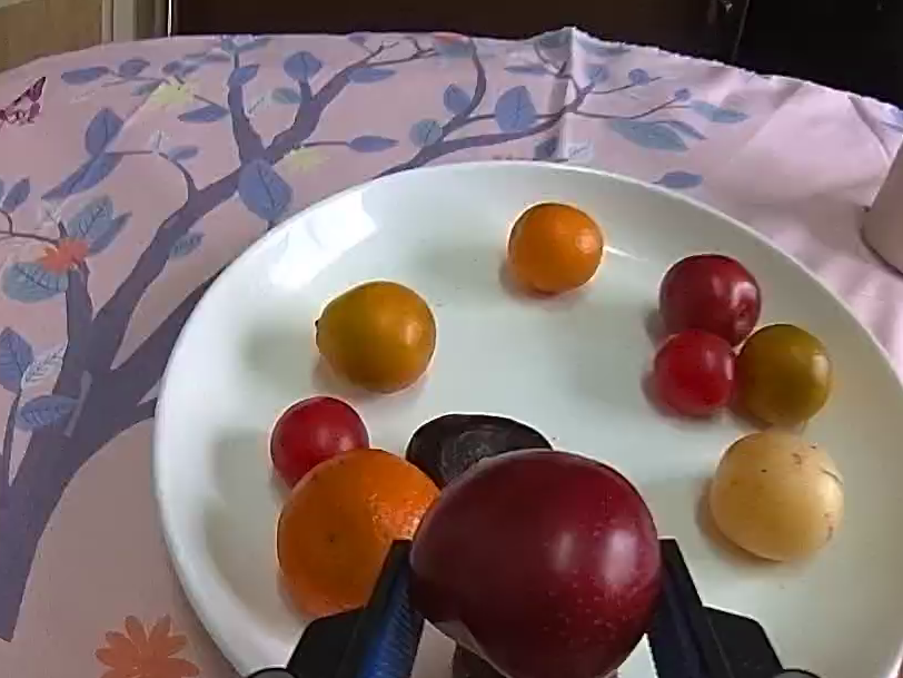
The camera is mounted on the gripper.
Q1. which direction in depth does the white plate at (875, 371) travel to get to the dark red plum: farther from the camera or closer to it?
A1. closer

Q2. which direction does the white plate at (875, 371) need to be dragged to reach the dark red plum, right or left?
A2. left

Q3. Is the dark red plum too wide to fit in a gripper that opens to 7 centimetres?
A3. no

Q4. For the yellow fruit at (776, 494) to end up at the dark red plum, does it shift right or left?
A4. left

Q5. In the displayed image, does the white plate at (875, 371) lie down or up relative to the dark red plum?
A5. up

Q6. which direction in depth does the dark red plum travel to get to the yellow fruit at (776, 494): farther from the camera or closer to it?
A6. farther

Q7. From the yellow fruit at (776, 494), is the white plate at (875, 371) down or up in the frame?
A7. up

